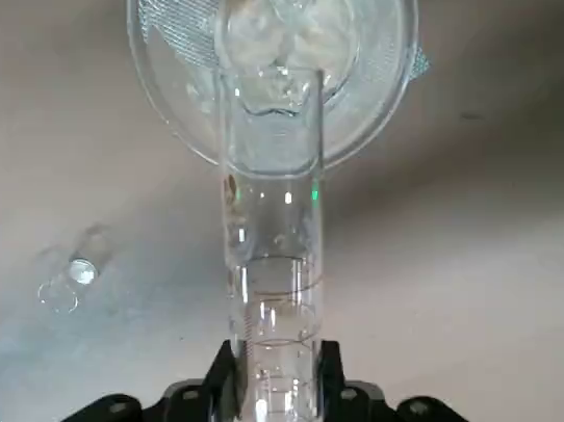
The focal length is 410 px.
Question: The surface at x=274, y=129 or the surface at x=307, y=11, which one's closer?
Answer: The surface at x=274, y=129.

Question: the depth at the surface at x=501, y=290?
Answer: Approx. 44.1cm.

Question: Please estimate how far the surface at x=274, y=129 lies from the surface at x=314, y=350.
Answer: Approx. 6.5cm.

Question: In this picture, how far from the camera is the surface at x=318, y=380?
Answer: Approx. 12.3cm.

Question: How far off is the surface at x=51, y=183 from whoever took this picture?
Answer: Approx. 41.7cm.

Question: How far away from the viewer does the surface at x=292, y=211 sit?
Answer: Approx. 10.8cm.

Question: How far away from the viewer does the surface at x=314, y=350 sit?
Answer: Approx. 11.9cm.

